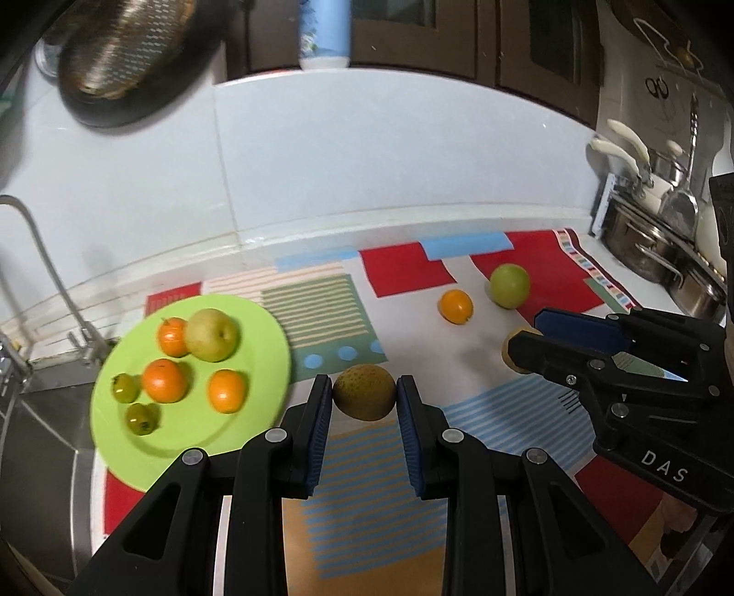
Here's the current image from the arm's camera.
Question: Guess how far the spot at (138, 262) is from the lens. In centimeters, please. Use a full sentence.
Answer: The camera's distance to the spot at (138, 262) comes out to 28.6 centimetres.

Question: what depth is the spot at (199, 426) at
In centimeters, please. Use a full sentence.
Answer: The camera sees the spot at (199, 426) at a depth of 18.5 centimetres.

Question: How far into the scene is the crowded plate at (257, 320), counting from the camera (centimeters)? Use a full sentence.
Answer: Looking through the camera, the crowded plate at (257, 320) is about 26.1 centimetres away.

